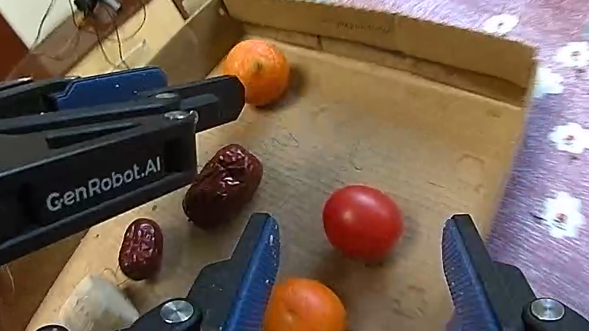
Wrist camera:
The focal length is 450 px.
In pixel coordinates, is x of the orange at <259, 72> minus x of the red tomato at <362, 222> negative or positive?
negative
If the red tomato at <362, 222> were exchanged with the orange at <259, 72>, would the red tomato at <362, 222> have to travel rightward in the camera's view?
no
